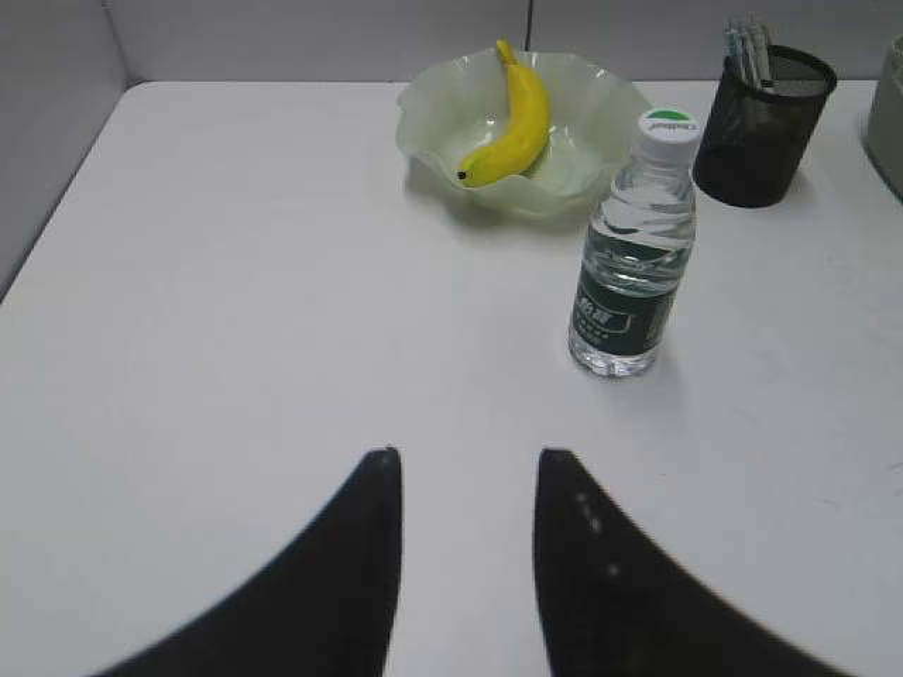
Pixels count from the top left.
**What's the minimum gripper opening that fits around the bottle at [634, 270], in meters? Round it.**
0.06 m

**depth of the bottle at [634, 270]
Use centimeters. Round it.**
38 cm

